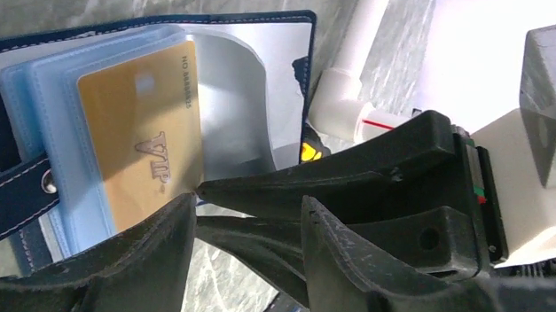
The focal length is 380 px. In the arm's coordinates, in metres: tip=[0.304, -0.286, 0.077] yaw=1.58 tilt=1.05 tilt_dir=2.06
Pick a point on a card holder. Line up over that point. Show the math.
Card holder: at (2, 199)
Where the gripper would land: (159, 168)
Offset right in the image ≈ -0.063 m
Offset up in the image ≈ 0.016 m, after correcting for the viewing angle (in raw pixels, the point is below the landing spot)
Image right, in the arm's axes = (cos(yaw), sin(yaw)) = (cos(1.58), sin(1.58)) = (-0.009, 1.000)
Image up, in the arm's axes = (-sin(yaw), cos(yaw)) = (-1.000, -0.009)
Move = offset right * image right + offset up * image up = -0.063 * (-0.009, 1.000) + 0.016 * (-1.000, -0.009) = (-0.015, -0.063) m
Target = tip + move = (0.304, -0.286) + (-0.015, -0.063) = (0.289, -0.349) m
Length of the move = sqrt((-0.015)^2 + (-0.063)^2) = 0.065 m
Lined up before the move (within 0.02 m)? 0.065 >= 0.02, so no
